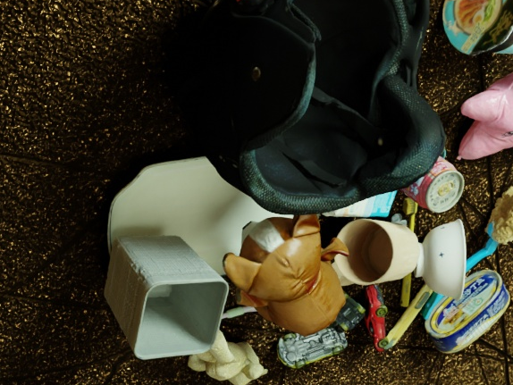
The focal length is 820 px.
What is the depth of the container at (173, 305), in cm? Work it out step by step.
Endpoints: (104, 292), (228, 292)
Physical span: about 13.0 cm
Span in pixels = 228 - 104 = 124 px
Depth = focal length * physical span / span in pixels = 820 * 13.0 / 124 = 86.0 cm
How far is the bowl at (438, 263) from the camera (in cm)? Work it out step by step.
Endpoints: (457, 219), (454, 298)
Physical span: about 11.4 cm
Span in pixels = sqrt((457 - 454)^2 + (298 - 219)^2) = 79 px
Depth = focal length * physical span / span in pixels = 820 * 11.4 / 79 = 118.3 cm
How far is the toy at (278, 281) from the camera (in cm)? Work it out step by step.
Endpoints: (226, 254), (347, 254)
Physical span: about 14.0 cm
Span in pixels = 347 - 226 = 121 px
Depth = focal length * physical span / span in pixels = 820 * 14.0 / 121 = 94.9 cm
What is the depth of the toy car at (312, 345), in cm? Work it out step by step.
Endpoints: (277, 353), (347, 341)
Physical span: about 10.0 cm
Span in pixels = sqrt((347 - 277)^2 + (353 - 341)^2) = 71 px
Depth = focal length * physical span / span in pixels = 820 * 10.0 / 71 = 115.5 cm
